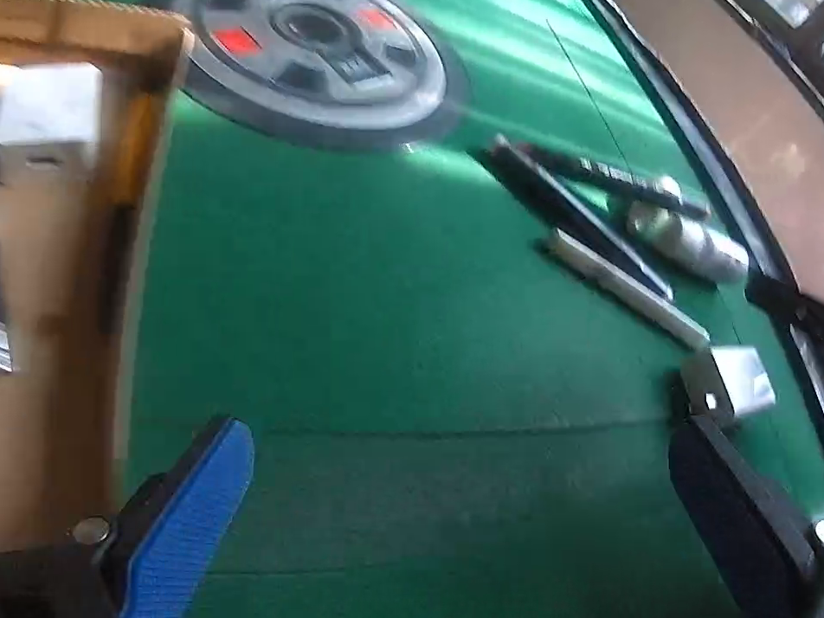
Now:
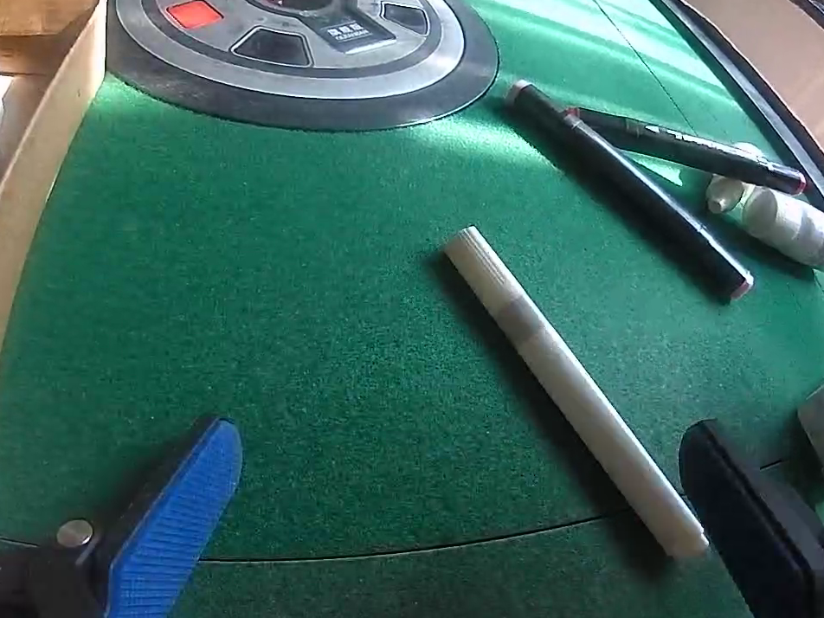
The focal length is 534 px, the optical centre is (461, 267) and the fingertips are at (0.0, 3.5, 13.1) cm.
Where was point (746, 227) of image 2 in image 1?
[657, 245]
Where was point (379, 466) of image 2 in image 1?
[375, 405]
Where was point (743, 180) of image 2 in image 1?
[659, 207]
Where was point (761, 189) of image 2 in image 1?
[671, 216]
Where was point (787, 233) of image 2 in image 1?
[690, 252]
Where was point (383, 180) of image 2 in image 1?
[379, 193]
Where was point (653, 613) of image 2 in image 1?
[570, 507]
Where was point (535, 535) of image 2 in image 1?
[487, 448]
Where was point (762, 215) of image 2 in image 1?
[669, 237]
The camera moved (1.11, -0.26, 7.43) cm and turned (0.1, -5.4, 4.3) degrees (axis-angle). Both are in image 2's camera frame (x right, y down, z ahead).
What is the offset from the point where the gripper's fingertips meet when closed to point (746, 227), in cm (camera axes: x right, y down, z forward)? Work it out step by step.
Same point in image 1: (657, 245)
Lens distortion: too large to triangulate
Depth ≈ 26.3 cm
Right of the camera ≈ 15.7 cm
Down from the camera ≈ -2.2 cm
Offset = (right, down, depth) - fingertips = (15.7, -2.2, 26.3) - (0.0, 3.5, 13.1) = (15.7, -5.7, 13.2) cm
Between the fingers? no
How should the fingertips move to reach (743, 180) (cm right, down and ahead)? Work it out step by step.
Same point in image 1: (659, 207)
Lens distortion: too large to triangulate
Depth ≈ 25.7 cm
Right of the camera ≈ 15.2 cm
Down from the camera ≈ -4.7 cm
Offset = (right, down, depth) - fingertips = (15.2, -4.7, 25.7) - (0.0, 3.5, 13.1) = (15.2, -8.2, 12.6) cm
Between the fingers? no
